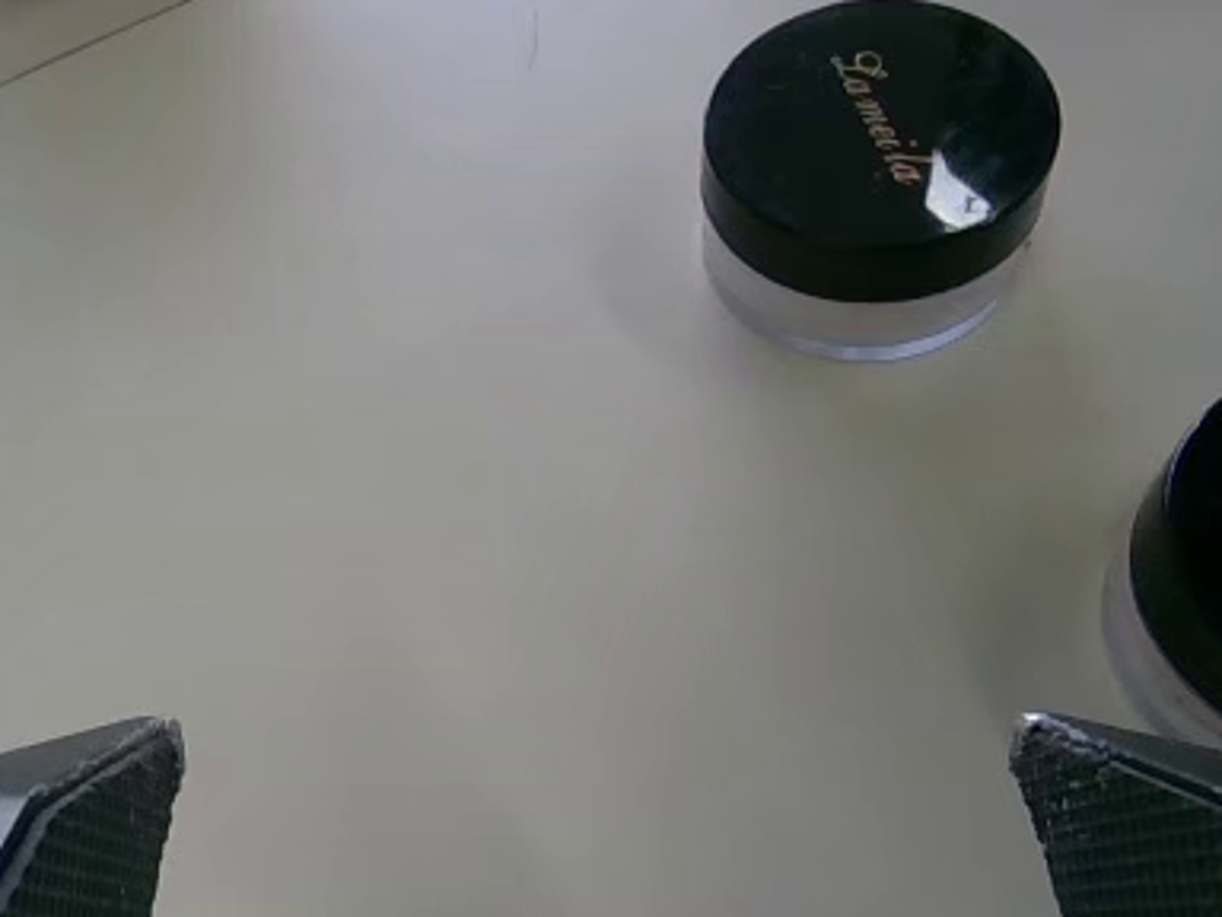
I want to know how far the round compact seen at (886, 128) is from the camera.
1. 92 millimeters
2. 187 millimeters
2
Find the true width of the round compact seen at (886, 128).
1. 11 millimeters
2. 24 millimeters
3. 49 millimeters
3
